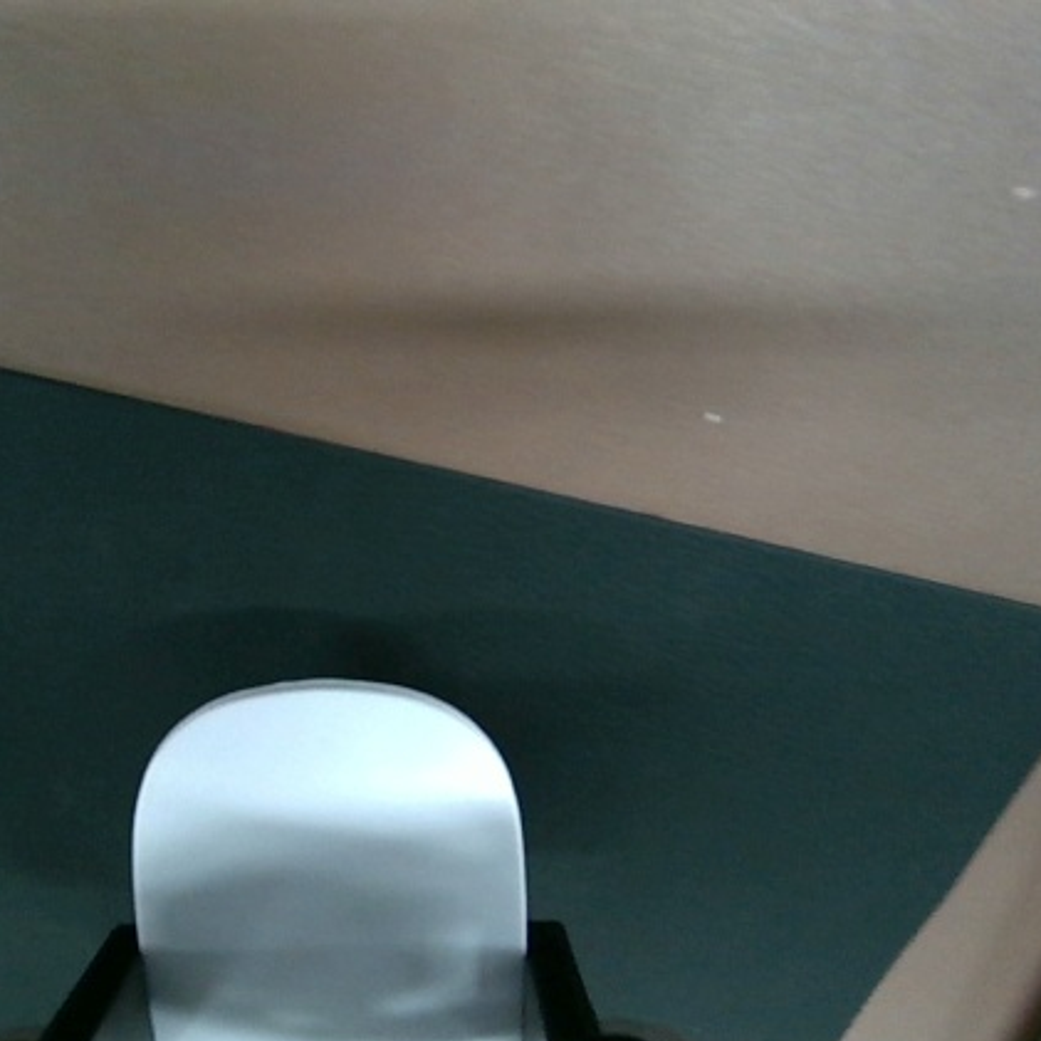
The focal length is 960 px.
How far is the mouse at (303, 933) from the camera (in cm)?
14.7
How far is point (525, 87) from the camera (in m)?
0.12
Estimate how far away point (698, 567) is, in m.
0.16
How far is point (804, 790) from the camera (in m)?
0.18
